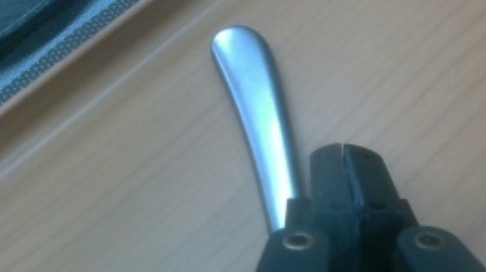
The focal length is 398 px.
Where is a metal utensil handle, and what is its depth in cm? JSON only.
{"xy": [258, 121], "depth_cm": 12.1}
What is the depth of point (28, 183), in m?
0.12
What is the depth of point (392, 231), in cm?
7.6
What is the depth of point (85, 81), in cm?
12.7
